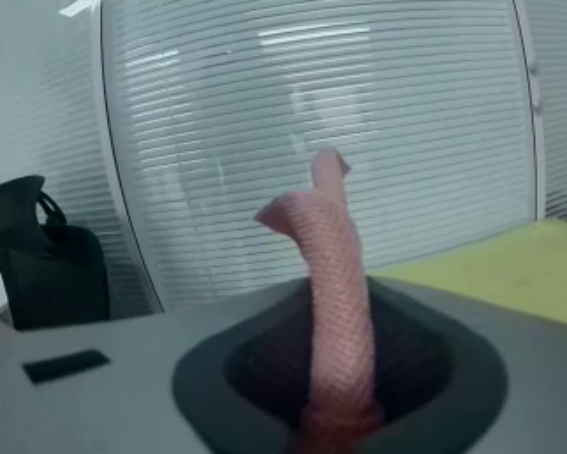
The camera is separated from the spot at pixel [530, 301] by 35.6 cm.
The spot at pixel [456, 203] is at a depth of 56.1 cm.
The z-distance from the camera to the spot at pixel [492, 111] is 45.8 cm.
Measured from the camera, the spot at pixel [337, 0] is 42.1 cm away.
From the lens, the spot at pixel [298, 152] is about 56.4 cm away.
The spot at pixel [337, 0] and the spot at pixel [456, 203] are 56.0 cm apart.
